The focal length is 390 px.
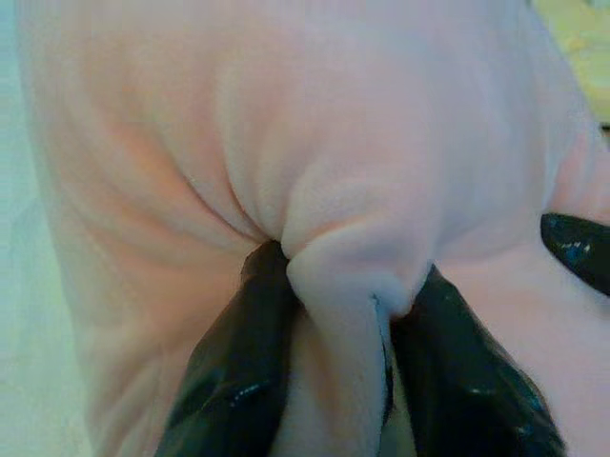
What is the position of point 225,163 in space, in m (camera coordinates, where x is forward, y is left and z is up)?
(0.086, 0.018, 0.015)

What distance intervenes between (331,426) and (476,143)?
0.074 m

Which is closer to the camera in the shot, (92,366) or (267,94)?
(267,94)

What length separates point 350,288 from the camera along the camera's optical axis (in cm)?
6.4

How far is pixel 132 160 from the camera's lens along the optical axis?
0.305ft

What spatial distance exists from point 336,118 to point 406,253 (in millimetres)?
28

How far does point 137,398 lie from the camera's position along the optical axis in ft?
0.316

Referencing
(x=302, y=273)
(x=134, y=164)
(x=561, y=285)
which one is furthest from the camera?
(x=561, y=285)

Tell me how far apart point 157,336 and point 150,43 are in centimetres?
6.8

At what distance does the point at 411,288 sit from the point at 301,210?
2.4 cm

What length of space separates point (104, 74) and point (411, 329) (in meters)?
0.089

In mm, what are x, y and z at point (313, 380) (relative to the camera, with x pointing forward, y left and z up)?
(66, -1, -25)

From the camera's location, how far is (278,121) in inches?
2.96

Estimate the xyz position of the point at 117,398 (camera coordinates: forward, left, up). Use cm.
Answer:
(10.0, 4.9, -4.3)

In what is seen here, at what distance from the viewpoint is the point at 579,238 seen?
130 mm

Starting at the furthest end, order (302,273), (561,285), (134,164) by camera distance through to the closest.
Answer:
(561,285) > (134,164) > (302,273)

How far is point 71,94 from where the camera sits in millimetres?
97

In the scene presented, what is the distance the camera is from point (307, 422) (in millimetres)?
65

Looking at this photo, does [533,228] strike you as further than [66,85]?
Yes

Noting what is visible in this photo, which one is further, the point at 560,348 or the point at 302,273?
the point at 560,348

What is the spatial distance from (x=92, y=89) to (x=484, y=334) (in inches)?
3.99

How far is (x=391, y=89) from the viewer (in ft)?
0.244

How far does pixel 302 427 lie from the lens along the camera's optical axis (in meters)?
0.064
